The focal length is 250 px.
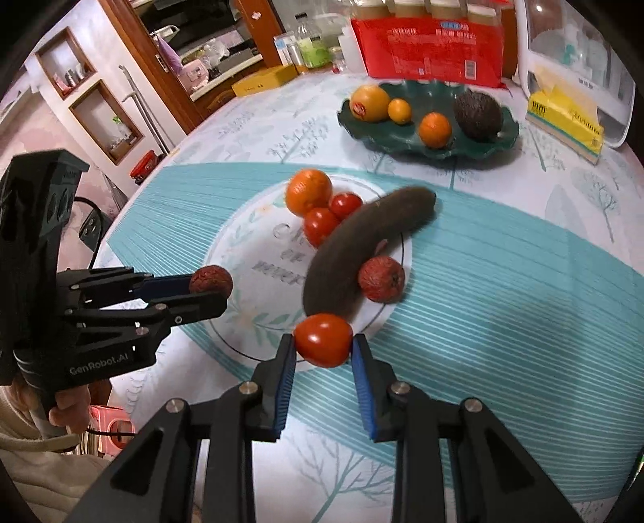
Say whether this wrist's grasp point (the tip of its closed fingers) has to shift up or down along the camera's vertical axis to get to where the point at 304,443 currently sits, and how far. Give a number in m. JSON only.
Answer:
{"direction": "down", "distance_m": 0.074}

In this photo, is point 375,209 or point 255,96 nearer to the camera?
point 375,209

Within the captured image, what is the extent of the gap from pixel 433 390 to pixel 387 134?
0.271 metres

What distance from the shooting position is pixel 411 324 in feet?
0.510

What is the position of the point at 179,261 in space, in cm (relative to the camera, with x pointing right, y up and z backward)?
(-17.1, 1.8, -25.7)

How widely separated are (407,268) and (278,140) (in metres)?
0.283

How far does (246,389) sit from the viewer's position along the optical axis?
0.076 meters

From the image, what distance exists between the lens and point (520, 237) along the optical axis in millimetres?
156

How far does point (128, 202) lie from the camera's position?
44.8cm

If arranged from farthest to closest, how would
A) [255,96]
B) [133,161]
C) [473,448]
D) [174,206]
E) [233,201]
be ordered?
[133,161] → [255,96] → [174,206] → [233,201] → [473,448]

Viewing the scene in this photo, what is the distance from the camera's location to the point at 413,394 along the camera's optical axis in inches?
2.85

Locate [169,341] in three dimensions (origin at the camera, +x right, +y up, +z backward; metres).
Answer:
(-0.155, -0.065, -0.207)

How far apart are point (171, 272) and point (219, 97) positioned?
4.957ft

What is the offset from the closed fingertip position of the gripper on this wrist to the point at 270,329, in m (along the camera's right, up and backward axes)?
(-0.042, -0.004, -0.054)

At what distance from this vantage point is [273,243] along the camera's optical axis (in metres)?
0.224

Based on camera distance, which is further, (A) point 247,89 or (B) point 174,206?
(A) point 247,89

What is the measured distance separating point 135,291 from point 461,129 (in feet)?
1.162

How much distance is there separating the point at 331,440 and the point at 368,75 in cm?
62.4

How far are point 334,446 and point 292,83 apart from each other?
719 mm

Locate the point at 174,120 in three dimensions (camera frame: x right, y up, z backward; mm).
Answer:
(-877, 926, -1039)

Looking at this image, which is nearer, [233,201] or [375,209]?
[375,209]

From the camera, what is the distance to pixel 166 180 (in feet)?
1.333

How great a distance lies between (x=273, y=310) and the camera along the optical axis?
0.190 metres

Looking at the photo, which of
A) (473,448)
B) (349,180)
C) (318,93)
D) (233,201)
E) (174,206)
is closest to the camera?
(473,448)

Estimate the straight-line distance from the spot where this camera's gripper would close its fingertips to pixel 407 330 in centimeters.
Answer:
6.1

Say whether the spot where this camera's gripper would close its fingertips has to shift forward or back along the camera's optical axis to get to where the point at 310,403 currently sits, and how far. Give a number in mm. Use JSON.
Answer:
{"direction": "forward", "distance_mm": 19}

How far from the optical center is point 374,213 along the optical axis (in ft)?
0.547
